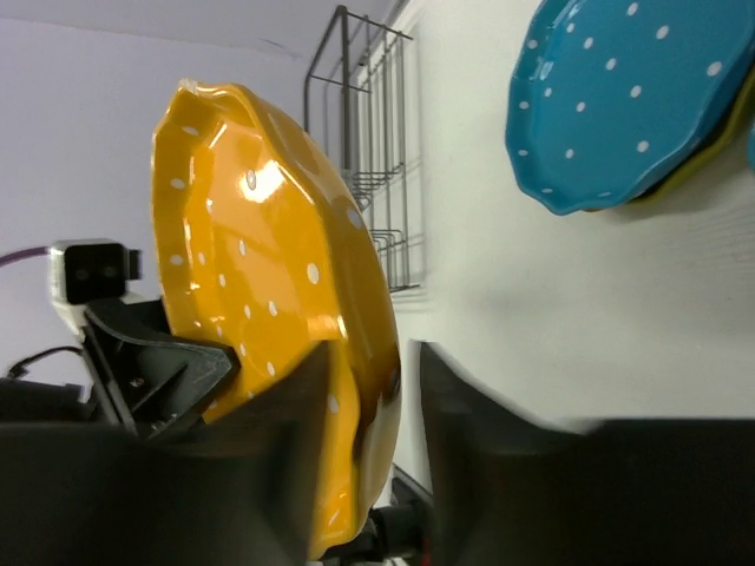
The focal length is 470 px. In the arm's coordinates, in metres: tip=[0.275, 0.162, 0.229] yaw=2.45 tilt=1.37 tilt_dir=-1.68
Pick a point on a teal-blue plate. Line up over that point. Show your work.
Teal-blue plate: pixel (637, 94)
Going straight down, the gripper lands: right of the picture
Gap right in the picture ≈ -0.059 m
Gap up in the picture ≈ 0.146 m
Picture right, in the arm's axes = (cos(yaw), sin(yaw)) = (cos(2.45), sin(2.45)) = (-0.770, 0.638)
Picture up, in the arm's axes = (-sin(yaw), cos(yaw)) = (-0.638, -0.770)
Move = gap right * picture right + gap up * picture up = -0.059 * (-0.770, 0.638) + 0.146 * (-0.638, -0.770) = (-0.048, -0.150) m
Goal = tip + move = (0.275, 0.162) + (-0.048, -0.150) = (0.227, 0.012) m
Length of the move = sqrt((-0.048)^2 + (-0.150)^2) = 0.157 m
Lined up already (within 0.02 m)? 0.157 >= 0.02, so no
